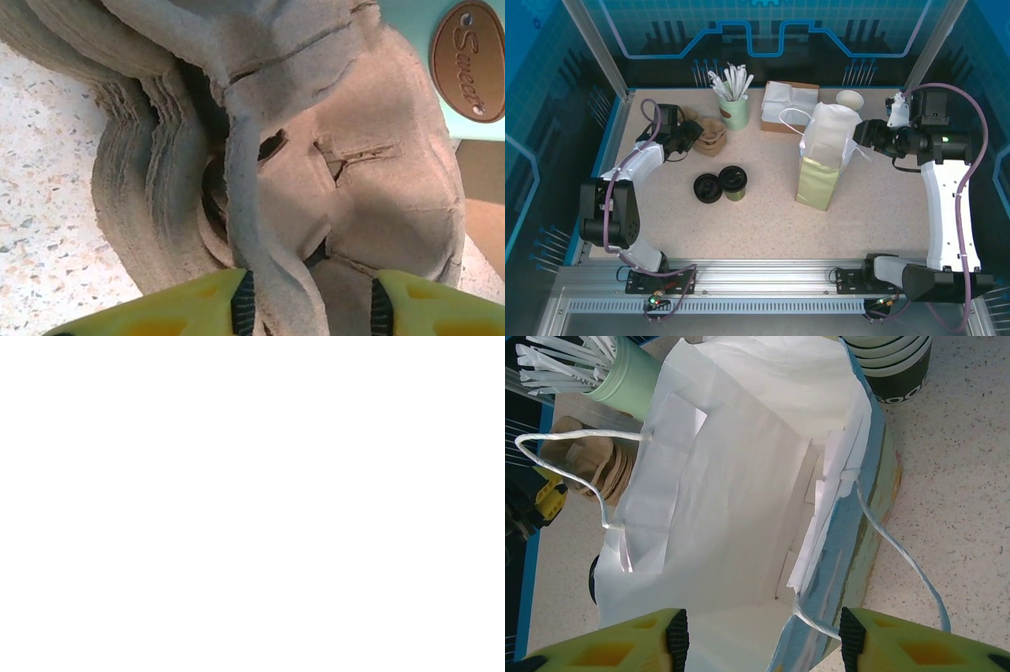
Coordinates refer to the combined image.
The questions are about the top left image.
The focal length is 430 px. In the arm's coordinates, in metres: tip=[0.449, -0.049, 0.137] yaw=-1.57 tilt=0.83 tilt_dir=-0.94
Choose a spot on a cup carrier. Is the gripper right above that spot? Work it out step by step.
Cup carrier: pixel (283, 89)
Going straight down, the gripper lands at: (289, 281)
Gap right in the image: about 0.005 m
Gap up in the image: about 0.044 m
Image right, in the arm's axes = (cos(yaw), sin(yaw)) = (cos(-1.57), sin(-1.57)) = (0.001, -1.000)
Image up, in the arm's axes = (-sin(yaw), cos(yaw)) = (1.000, 0.001)
Move = gap right * image right + gap up * image up = 0.005 * (0.001, -1.000) + 0.044 * (1.000, 0.001) = (0.044, -0.005) m
New position = tip + move = (0.449, -0.049) + (0.044, -0.005) = (0.493, -0.054) m
Length of the move = sqrt(0.044^2 + (-0.005)^2) = 0.044 m
Lined up (within 0.02 m)? 0.044 >= 0.02, so no
